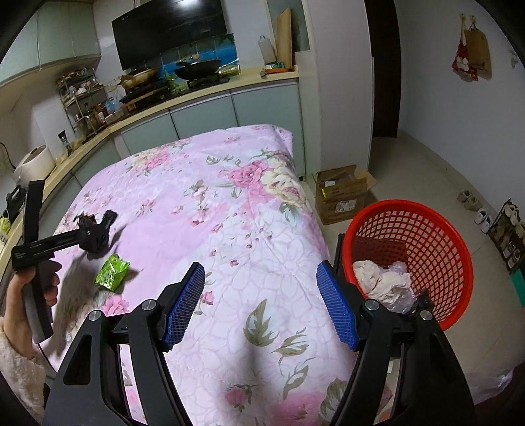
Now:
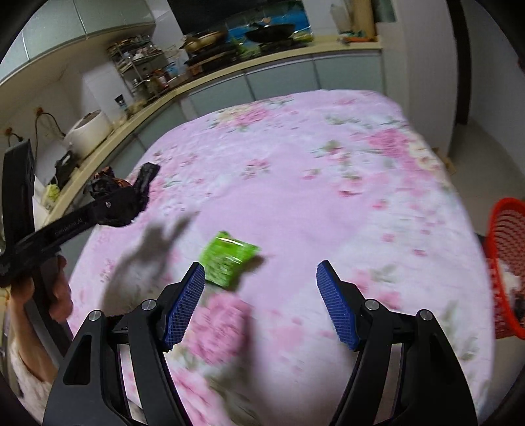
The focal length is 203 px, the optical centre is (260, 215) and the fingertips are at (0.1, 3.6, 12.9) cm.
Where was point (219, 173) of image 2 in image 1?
[123, 212]
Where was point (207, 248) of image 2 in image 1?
[104, 265]
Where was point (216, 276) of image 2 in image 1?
[107, 283]
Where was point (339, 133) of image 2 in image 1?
[209, 172]
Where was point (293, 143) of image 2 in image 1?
[175, 184]
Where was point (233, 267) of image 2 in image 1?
[116, 277]
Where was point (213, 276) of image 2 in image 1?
[106, 284]
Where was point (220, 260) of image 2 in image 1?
[110, 272]
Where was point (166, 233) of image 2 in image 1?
[85, 259]
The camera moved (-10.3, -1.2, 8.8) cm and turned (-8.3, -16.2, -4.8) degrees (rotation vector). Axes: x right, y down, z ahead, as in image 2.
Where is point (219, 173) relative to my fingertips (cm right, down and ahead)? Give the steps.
Same point in image 1: (123, 212)
Lens distortion: too large to triangulate
Depth: about 31.0 cm
Right of the camera: about -6.6 cm
Down from the camera: about -6.6 cm
Offset = (right, down, depth) - fingertips = (-6.6, -6.6, 31.0) - (0.1, 3.6, 12.9) = (-6.7, -10.2, 18.1) cm
Would the fingertips close on that exact spot? no
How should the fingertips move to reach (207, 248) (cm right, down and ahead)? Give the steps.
Same point in image 1: (104, 265)
Lens distortion: too large to triangulate
Depth: about 18.4 cm
Right of the camera = (x - centre x) * depth / focal length = (207 - 260) * 18.4 / 203 = -4.8 cm
Down from the camera = (y - centre y) * depth / focal length = (248 - 215) * 18.4 / 203 = 3.0 cm
Offset = (right, down, depth) - fingertips = (-4.8, 3.0, 18.4) - (0.1, 3.6, 12.9) = (-4.9, -0.6, 5.5) cm
Would the fingertips close on that exact spot? no
